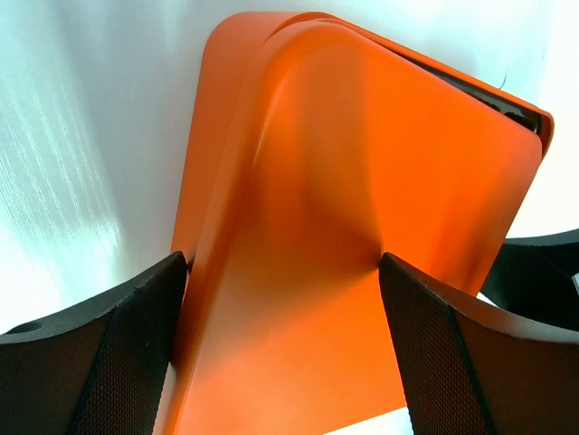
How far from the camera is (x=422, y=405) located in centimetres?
10.5

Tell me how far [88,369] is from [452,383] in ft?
0.275

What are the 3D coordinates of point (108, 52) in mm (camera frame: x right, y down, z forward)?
(-66, -60, 127)

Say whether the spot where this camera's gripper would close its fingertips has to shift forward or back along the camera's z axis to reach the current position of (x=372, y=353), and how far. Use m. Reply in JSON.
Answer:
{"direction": "forward", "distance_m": 0.021}

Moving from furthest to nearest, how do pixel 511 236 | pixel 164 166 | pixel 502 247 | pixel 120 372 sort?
pixel 511 236 → pixel 502 247 → pixel 164 166 → pixel 120 372

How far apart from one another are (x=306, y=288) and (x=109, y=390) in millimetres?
69

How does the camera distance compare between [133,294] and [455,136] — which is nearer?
[133,294]

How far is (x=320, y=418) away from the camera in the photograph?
6.85 inches

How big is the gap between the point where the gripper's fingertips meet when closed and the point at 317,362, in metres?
0.046

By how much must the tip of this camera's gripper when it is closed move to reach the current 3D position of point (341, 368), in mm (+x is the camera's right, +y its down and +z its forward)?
(27, 50, 13)

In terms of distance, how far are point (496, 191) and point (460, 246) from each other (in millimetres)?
30

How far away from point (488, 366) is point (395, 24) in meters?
0.171

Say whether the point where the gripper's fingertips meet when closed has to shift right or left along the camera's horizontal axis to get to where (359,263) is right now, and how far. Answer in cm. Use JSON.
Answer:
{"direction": "right", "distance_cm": 3.0}

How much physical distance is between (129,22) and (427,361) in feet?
0.492

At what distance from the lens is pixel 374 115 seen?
112 mm

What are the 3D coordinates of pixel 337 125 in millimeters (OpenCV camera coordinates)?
(14, -28, 107)

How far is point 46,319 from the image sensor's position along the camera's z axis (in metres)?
0.083

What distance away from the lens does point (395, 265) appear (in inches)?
5.18

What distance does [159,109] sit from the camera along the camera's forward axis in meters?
0.144

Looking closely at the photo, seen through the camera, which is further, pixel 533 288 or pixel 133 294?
pixel 533 288

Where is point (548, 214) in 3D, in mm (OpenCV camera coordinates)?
(280, -6, 380)

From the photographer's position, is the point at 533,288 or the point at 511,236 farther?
the point at 511,236

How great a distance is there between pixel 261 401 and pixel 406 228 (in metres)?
0.093

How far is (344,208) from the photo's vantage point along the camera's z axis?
122mm

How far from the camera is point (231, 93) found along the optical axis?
0.361 ft

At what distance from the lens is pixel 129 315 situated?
0.309 ft

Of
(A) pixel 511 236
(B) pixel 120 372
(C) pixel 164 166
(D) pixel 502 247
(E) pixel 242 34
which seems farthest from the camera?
(A) pixel 511 236
